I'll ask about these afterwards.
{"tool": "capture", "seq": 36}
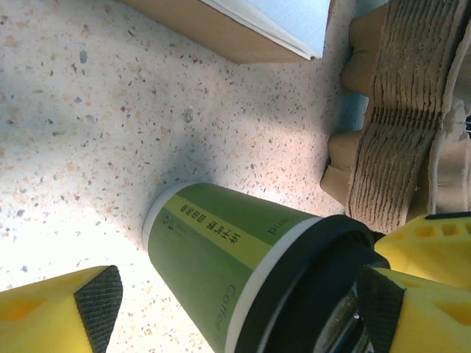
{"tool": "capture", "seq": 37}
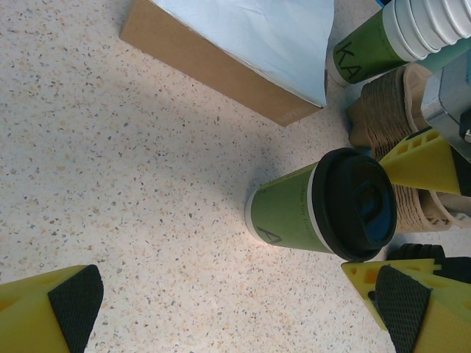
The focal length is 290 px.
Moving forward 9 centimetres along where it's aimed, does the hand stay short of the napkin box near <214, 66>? Yes.
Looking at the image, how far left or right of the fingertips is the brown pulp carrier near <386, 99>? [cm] 18.5 centimetres right.
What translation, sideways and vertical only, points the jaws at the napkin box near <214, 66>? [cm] 2.5 centimetres left and 4.3 centimetres up.
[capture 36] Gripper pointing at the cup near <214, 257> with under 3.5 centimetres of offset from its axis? Yes.
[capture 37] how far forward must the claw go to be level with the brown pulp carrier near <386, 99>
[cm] 30.1 centimetres.
